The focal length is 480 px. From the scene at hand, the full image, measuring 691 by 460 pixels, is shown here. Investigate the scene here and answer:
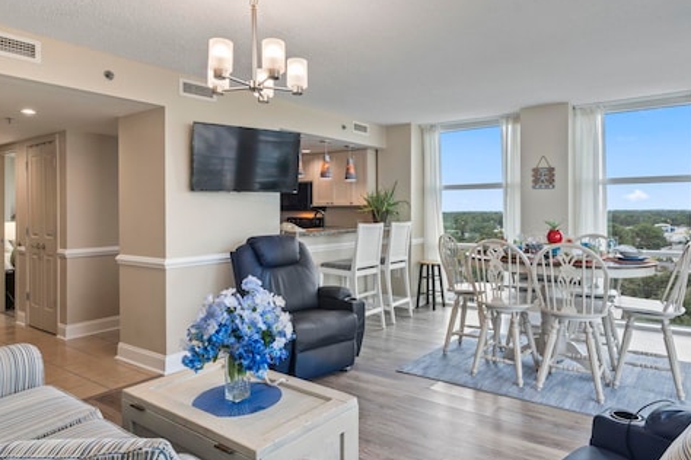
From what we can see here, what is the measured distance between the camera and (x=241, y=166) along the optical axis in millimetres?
4481

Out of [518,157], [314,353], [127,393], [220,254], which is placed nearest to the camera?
[127,393]

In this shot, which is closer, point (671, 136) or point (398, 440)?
point (398, 440)

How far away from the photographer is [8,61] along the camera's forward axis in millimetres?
3238

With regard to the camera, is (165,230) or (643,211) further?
(643,211)

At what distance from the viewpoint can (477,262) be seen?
147 inches

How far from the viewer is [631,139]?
16.4 ft

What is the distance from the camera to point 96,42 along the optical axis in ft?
11.4

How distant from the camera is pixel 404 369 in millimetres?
3815

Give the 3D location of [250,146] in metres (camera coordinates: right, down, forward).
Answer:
(-0.88, -0.78, 4.54)

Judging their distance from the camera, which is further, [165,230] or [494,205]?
[494,205]

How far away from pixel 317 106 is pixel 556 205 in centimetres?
292

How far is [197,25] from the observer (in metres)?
3.14

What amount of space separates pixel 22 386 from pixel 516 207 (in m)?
5.14

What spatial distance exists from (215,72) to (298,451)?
1.84m

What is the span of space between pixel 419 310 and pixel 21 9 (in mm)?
4874

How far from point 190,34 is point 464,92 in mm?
2673

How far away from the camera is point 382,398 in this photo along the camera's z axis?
3.24 m

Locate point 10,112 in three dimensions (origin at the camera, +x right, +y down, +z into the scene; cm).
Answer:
(-292, -102, 446)

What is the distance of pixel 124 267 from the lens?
14.7 ft

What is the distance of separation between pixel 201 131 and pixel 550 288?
3106 millimetres

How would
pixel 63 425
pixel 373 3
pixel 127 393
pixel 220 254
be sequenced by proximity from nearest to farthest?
pixel 63 425 < pixel 127 393 < pixel 373 3 < pixel 220 254

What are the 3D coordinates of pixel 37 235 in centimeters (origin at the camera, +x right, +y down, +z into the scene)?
(-356, 7, 583)
